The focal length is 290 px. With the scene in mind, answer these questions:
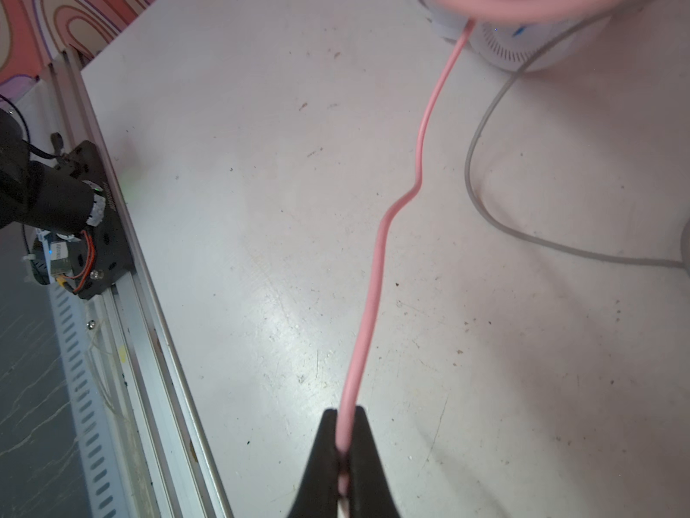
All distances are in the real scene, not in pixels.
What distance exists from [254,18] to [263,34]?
0.104ft

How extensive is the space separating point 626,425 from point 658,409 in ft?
0.068

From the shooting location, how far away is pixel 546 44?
8.42 inches

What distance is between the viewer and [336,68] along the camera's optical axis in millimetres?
309

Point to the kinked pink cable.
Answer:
(378, 251)

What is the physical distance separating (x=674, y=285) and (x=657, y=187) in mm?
66

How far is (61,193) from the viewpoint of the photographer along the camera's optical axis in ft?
1.019

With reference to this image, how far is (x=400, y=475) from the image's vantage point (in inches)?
8.29

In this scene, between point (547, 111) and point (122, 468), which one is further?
point (122, 468)

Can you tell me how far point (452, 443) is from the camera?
206mm

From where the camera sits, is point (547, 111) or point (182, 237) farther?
point (182, 237)

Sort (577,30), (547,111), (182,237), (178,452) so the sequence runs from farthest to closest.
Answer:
(182,237) > (178,452) > (547,111) > (577,30)

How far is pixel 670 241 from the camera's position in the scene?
7.77 inches

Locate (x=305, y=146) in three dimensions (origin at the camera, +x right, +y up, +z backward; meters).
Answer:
(-0.041, 0.108, -0.298)

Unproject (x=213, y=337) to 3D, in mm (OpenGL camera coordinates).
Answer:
(-126, -70, -278)

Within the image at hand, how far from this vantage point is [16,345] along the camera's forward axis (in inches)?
13.52

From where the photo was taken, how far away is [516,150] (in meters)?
0.239

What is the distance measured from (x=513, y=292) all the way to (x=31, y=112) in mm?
699
